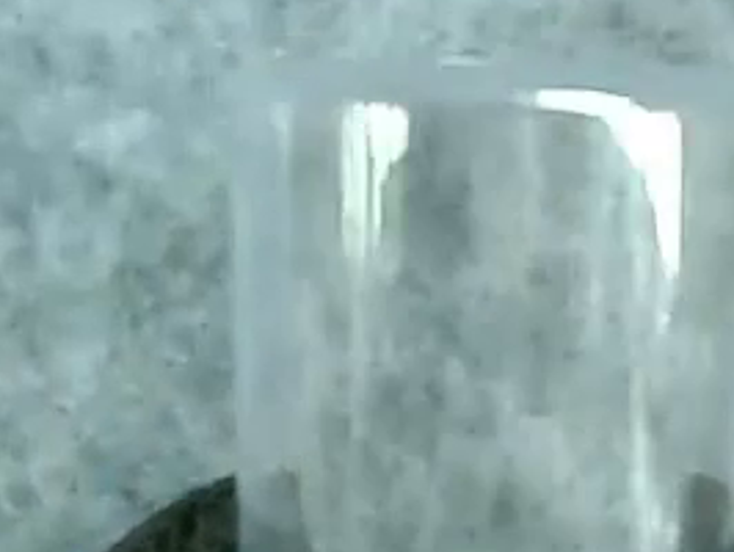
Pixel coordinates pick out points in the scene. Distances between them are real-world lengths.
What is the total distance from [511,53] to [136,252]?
4.3cm

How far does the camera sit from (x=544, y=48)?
0.129m

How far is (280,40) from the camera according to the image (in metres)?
0.126

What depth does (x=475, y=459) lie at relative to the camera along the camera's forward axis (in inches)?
4.68

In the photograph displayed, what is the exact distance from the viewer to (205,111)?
0.126m

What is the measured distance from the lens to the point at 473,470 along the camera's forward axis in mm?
119

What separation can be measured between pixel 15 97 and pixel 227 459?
41 millimetres

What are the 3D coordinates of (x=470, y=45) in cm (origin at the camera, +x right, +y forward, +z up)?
(1.1, 12.8, 2.4)

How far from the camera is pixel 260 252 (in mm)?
124

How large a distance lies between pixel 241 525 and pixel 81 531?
0.061 feet

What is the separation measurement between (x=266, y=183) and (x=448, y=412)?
0.029m

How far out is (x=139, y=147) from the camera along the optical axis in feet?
0.411

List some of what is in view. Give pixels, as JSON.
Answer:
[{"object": "clear plastic bottle", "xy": [481, 307]}]

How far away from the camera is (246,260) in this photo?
0.408 feet

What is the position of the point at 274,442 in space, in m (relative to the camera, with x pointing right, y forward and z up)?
(-0.009, 0.121, -0.016)
